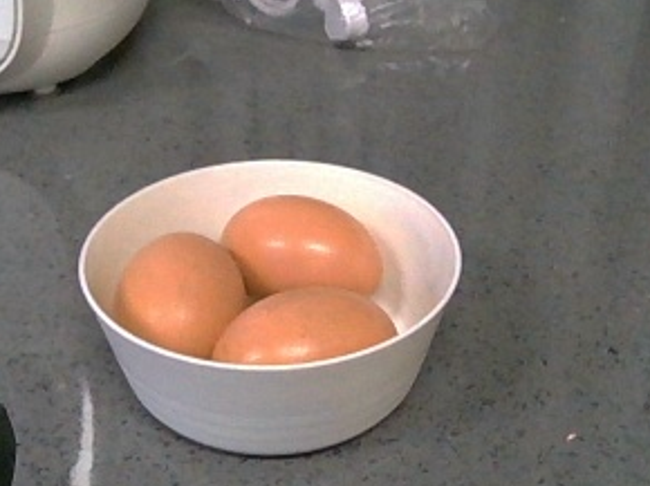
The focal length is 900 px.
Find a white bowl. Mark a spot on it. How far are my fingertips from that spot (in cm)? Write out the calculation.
Where the fingertips would meet: at (356, 425), depth ≈ 10.0 cm
White bowl: at (312, 404), depth ≈ 24.1 cm
Ahead = object depth - fingertip depth = 24.1 - 10.0 = 14.1 cm
Right of the fingertips ≈ -0.1 cm
Down from the fingertips ≈ 2.6 cm
Straight-line distance = √(ahead² + right² + down²) = √(14.1² + (-0.1)² + 2.6²) = 14.3 cm
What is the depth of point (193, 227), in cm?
31.3
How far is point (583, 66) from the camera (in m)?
0.54
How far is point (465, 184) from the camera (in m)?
0.41
